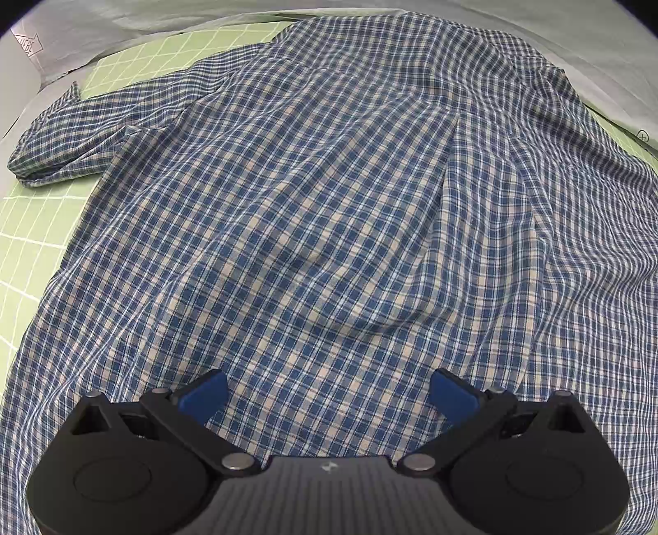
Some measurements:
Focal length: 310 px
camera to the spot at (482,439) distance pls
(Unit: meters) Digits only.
0.068
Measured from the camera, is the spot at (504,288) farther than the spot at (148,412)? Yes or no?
yes
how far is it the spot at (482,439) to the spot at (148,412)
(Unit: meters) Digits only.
0.095
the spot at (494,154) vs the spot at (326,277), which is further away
spot at (494,154)
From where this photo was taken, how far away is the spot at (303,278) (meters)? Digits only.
0.162
